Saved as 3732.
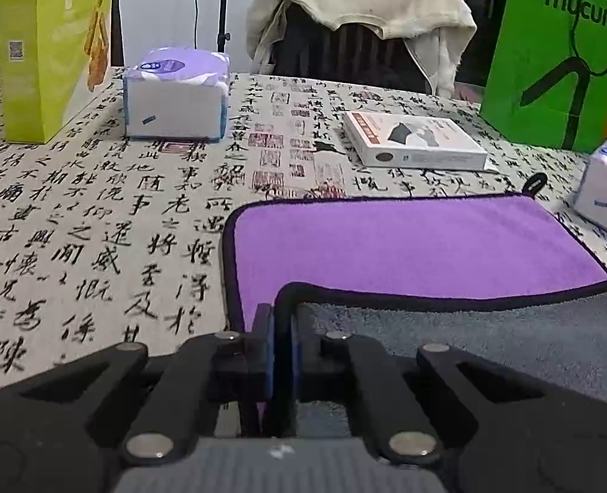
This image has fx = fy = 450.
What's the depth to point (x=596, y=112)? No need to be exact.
52 cm.
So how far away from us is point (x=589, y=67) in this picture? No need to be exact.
48 cm.
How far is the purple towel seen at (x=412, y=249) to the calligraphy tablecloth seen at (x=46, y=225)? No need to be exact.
26 cm.
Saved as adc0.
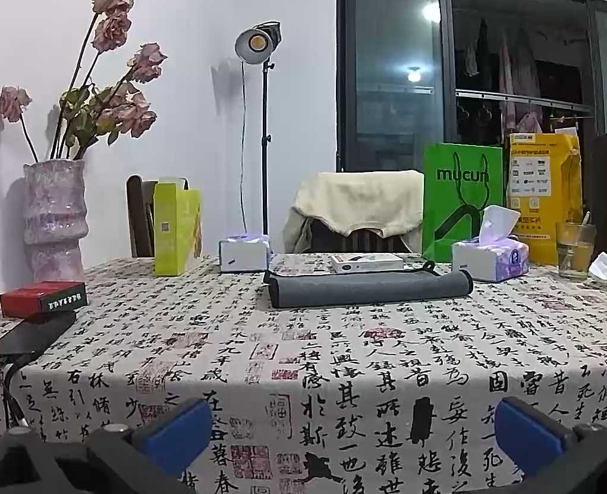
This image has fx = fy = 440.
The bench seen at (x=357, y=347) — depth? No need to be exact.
43 cm.
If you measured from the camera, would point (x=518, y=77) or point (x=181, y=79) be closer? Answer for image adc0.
Point (x=181, y=79).
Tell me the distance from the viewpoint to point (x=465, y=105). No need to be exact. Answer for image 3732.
65 cm.
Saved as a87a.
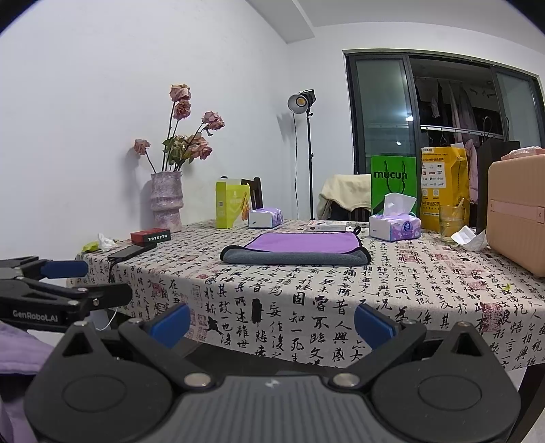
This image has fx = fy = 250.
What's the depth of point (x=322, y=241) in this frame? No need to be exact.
68 cm.
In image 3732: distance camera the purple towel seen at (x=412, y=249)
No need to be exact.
31 cm.
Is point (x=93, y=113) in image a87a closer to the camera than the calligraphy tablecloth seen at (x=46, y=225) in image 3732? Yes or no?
No.
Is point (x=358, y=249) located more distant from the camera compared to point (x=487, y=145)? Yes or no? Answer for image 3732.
No.
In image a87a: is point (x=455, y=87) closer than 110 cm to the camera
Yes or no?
No.
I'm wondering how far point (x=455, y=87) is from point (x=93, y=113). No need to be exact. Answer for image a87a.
402 cm.
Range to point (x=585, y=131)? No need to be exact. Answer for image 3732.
54 cm.
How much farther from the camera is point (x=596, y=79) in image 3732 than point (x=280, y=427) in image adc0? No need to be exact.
13 cm.
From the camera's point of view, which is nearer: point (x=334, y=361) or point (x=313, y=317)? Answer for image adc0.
Point (x=334, y=361).
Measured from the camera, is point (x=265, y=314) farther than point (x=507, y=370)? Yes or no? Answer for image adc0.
Yes.
